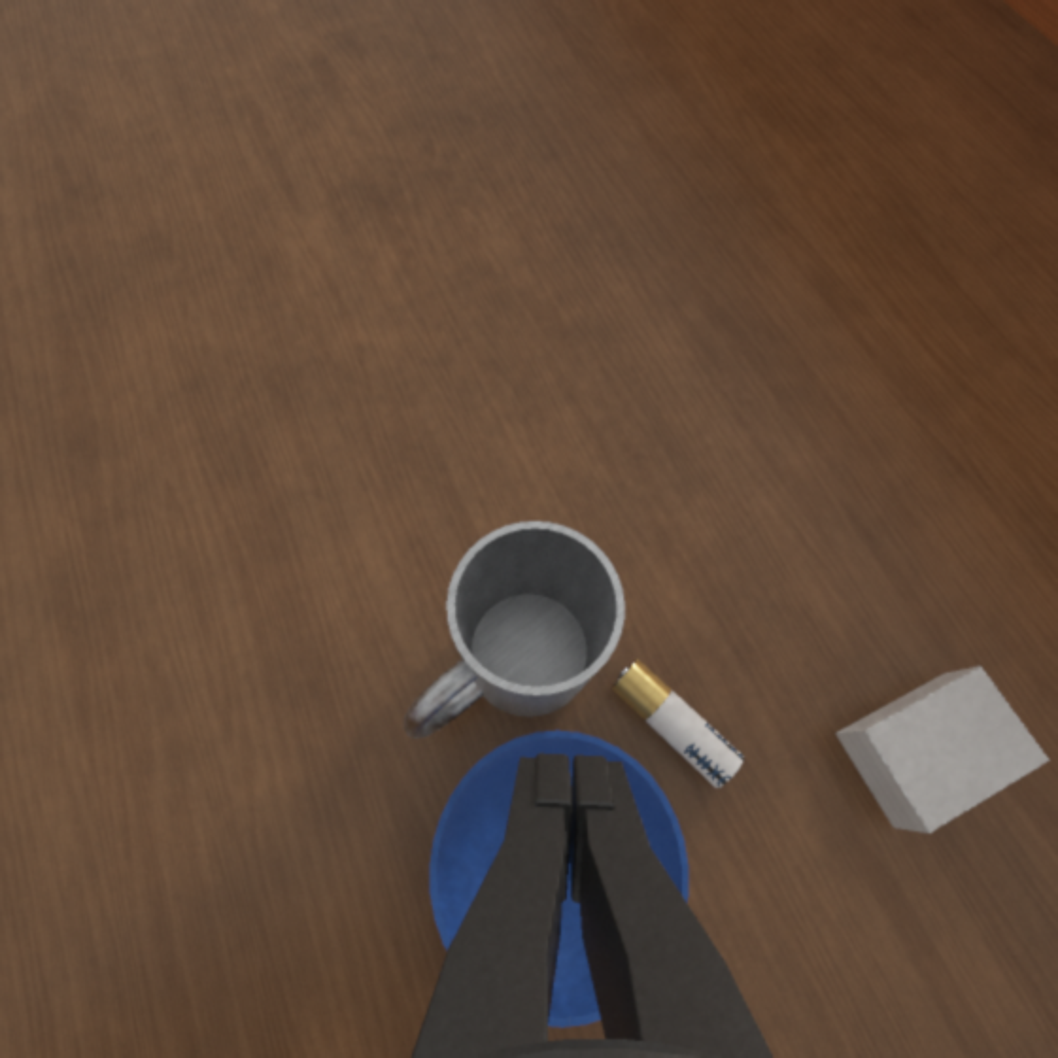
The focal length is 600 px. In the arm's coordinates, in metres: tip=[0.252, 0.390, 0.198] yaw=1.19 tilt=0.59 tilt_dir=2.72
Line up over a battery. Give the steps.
Battery: pixel (679, 724)
Going straight down, the gripper lands at: (538, 782)
Offset right in the image ~ 0.069 m
Offset up in the image ~ 0.030 m
Image right, in the arm's axes = (cos(yaw), sin(yaw)) = (cos(1.19), sin(1.19)) = (0.372, 0.928)
Image up, in the arm's axes = (-sin(yaw), cos(yaw)) = (-0.928, 0.372)
Move = offset right * image right + offset up * image up = 0.069 * (0.372, 0.928) + 0.030 * (-0.928, 0.372) = (-0.002, 0.075) m
Target = tip + move = (0.252, 0.390) + (-0.002, 0.075) = (0.250, 0.465) m
Length of the move = sqrt((-0.002)**2 + 0.075**2) = 0.075 m
Lined up already (within 0.02 m)? 0.075 >= 0.02, so no
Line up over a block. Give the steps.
Block: pixel (941, 749)
Going straight down, the gripper lands at: (538, 782)
Offset right in the image ~ 0.194 m
Offset up in the image ~ 0.024 m
Image right, in the arm's axes = (cos(yaw), sin(yaw)) = (cos(1.19), sin(1.19)) = (0.372, 0.928)
Image up, in the arm's axes = (-sin(yaw), cos(yaw)) = (-0.928, 0.372)
Move = offset right * image right + offset up * image up = 0.194 * (0.372, 0.928) + 0.024 * (-0.928, 0.372) = (0.050, 0.189) m
Target = tip + move = (0.252, 0.390) + (0.050, 0.189) = (0.302, 0.579) m
Length of the move = sqrt(0.050**2 + 0.189**2) = 0.196 m
Lined up already (within 0.02 m)? 0.196 >= 0.02, so no
